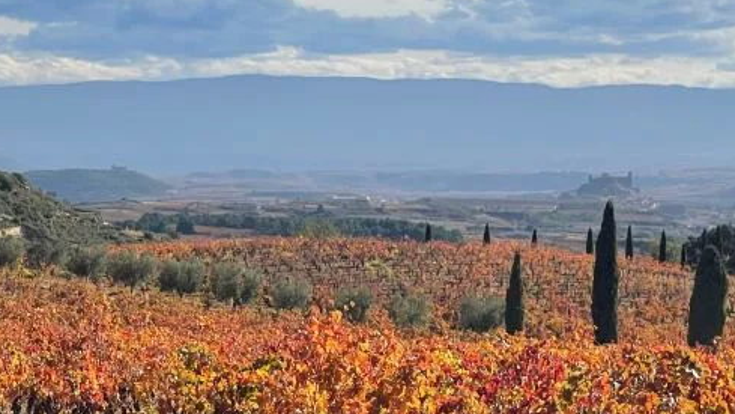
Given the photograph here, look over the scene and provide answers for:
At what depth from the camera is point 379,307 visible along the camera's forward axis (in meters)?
56.1

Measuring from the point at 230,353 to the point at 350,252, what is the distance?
5209cm

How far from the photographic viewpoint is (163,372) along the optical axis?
67.3ft

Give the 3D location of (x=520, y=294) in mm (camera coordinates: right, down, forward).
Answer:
(5905, 3355, 53562)

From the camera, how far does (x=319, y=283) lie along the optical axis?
213ft

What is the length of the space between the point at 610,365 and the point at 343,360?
927cm

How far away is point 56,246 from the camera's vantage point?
6322 cm

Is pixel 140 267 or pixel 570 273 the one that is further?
pixel 570 273

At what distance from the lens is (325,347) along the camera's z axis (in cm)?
1623

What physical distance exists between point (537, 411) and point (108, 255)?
150 ft

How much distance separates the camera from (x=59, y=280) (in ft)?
178

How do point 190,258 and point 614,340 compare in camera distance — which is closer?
point 614,340

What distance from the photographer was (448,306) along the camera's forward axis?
60506mm

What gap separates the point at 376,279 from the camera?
67264 mm

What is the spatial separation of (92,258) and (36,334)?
3119 cm

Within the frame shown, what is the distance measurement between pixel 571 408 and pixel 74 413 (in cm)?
972

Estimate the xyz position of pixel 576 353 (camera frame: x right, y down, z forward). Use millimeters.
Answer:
(3950, 2754, 26298)

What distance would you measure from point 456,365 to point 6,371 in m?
8.60

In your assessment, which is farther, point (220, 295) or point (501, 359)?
point (220, 295)

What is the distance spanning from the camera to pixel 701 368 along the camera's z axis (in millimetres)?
14140

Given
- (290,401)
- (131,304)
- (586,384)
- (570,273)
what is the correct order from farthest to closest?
(570,273)
(131,304)
(586,384)
(290,401)

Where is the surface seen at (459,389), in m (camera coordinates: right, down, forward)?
(1.14, 2.26, 17.37)

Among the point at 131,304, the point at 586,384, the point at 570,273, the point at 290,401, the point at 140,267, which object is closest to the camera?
the point at 290,401
